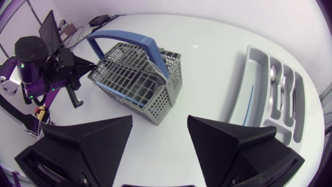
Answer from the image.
Check which of the organizer at (248, 61) and point (260, 116) is farther from the camera. The organizer at (248, 61)
Taking depth into account, what's the distance between the basket at (140, 78) and the organizer at (248, 61)? 12.1 inches
checking depth order, point (211, 34) or the basket at (140, 78) nearer the camera? The basket at (140, 78)
